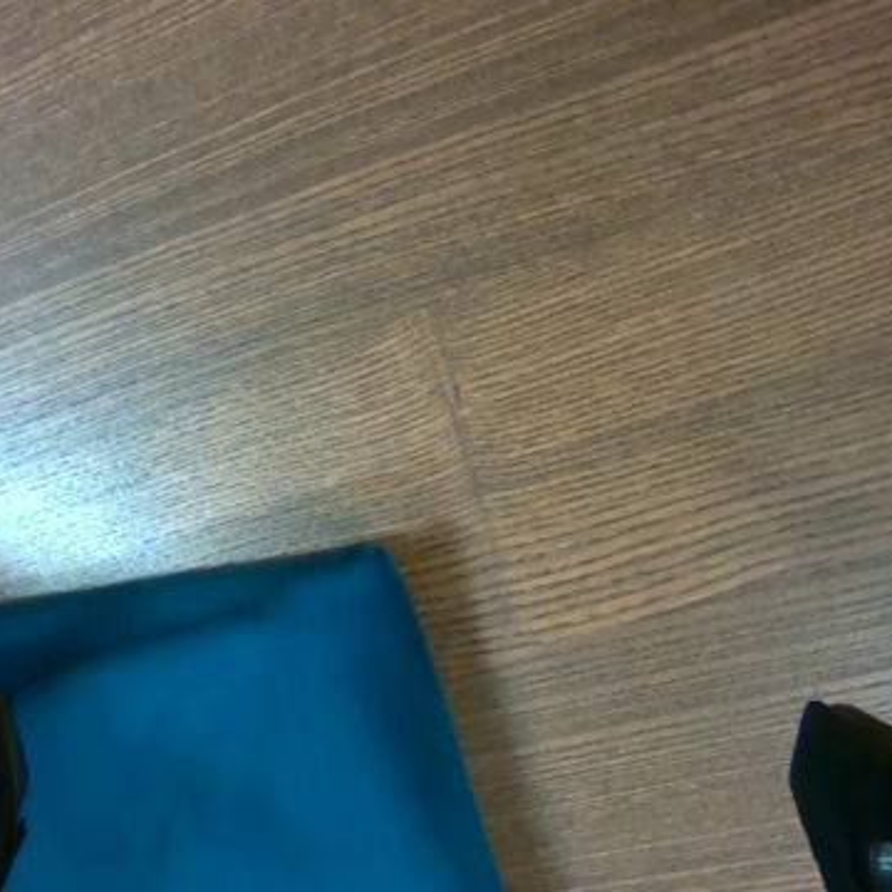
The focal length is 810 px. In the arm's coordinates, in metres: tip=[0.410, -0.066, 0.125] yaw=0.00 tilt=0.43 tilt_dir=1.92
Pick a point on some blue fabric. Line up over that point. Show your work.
Blue fabric: at (231, 717)
Where the gripper would land: (503, 553)
Error right in the image ≈ -0.076 m
Error up in the image ≈ -0.047 m
Image right, in the arm's axes = (cos(yaw), sin(yaw)) = (cos(0.00), sin(0.00)) = (1.000, 0.000)
Image up, in the arm's axes = (-sin(yaw), cos(yaw)) = (0.000, 1.000)
Move = error right × image right + error up × image up = -0.076 × (1.000, 0.000) + (-0.047) × (0.000, 1.000) = (-0.076, -0.047) m
Target = tip + move = (0.410, -0.066) + (-0.076, -0.047) = (0.334, -0.113) m
Length of the move = √((-0.076)² + (-0.047)²) = 0.089 m
Already lined up (within 0.02 m)? 0.089 ≥ 0.02, so no
